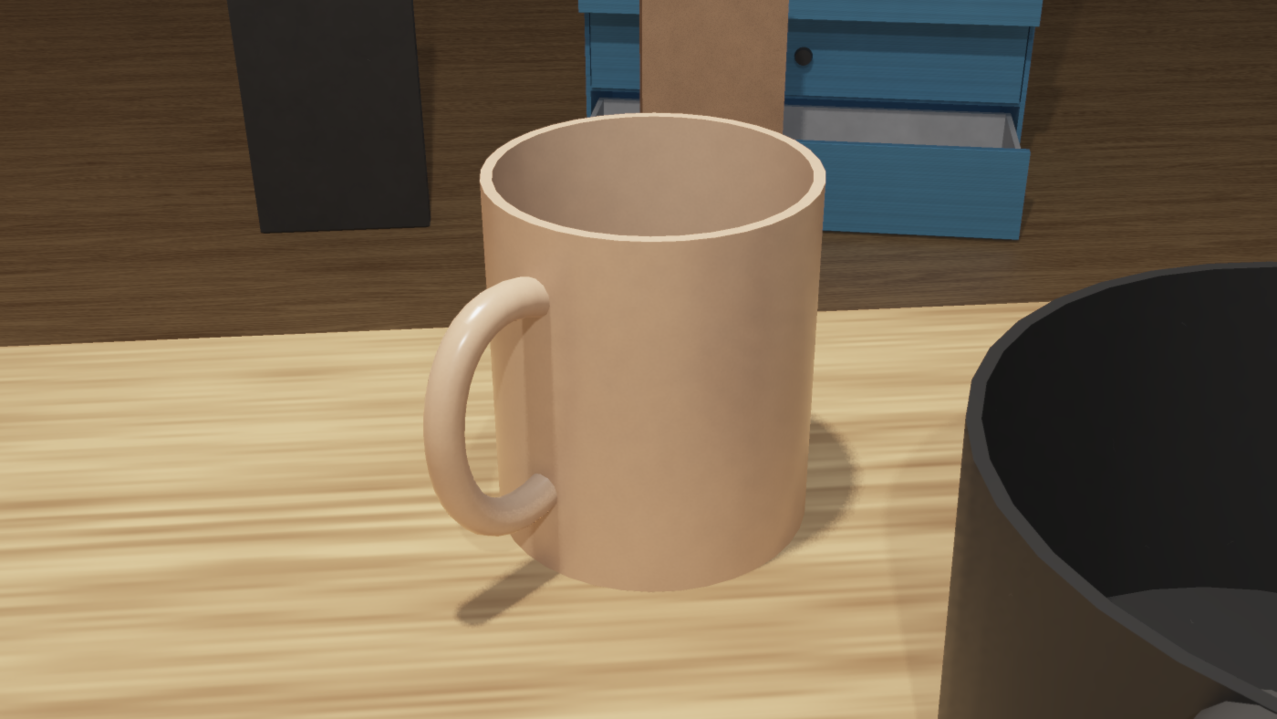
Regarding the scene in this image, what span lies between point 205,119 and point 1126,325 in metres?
2.434

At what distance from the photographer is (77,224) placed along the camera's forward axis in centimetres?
214.8

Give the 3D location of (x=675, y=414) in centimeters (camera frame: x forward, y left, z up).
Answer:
(35.1, -0.9, -1.4)

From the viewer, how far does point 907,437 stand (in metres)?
0.443

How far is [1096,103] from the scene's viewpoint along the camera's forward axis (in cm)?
260.9

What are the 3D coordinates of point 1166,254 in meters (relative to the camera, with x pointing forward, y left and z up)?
(2.038, -0.756, 0.151)

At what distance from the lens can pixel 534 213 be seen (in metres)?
0.399

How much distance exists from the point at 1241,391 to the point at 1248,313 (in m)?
0.021

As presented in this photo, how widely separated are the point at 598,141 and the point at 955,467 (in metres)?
0.145

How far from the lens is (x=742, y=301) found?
0.341 metres

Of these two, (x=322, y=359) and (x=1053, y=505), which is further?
(x=322, y=359)

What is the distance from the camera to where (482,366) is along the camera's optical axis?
0.484m

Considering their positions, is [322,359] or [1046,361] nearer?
[1046,361]

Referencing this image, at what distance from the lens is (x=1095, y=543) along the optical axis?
0.357m

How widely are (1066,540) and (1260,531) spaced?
5.4cm

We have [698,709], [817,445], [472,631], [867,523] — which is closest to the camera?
[698,709]

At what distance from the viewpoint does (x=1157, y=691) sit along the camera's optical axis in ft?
0.710
